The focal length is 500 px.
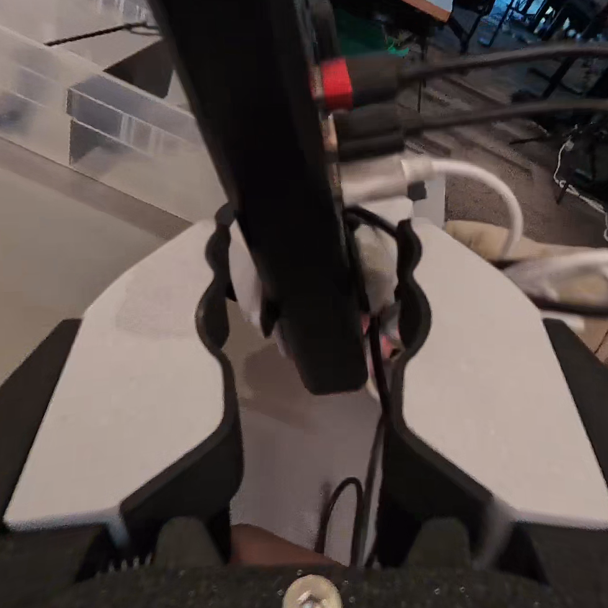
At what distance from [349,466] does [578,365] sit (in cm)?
26.3

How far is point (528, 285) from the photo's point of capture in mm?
147

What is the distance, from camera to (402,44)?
235.6cm

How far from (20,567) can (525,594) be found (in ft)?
0.18

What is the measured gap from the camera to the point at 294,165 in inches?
4.09

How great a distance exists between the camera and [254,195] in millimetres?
110

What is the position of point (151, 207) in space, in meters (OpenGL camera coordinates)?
(-0.128, 0.084, -0.425)

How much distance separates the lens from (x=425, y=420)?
0.07m

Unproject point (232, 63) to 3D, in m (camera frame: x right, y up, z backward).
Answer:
(-0.013, 0.044, -0.088)

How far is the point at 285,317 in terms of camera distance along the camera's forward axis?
143 millimetres

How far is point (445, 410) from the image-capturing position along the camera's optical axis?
75 millimetres

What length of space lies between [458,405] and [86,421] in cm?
5.5

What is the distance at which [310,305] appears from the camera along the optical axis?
0.451 feet

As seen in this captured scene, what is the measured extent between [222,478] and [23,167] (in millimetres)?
413

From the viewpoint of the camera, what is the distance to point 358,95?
12.8 cm

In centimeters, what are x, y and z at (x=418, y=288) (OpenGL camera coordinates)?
(2.3, 0.3, -9.9)
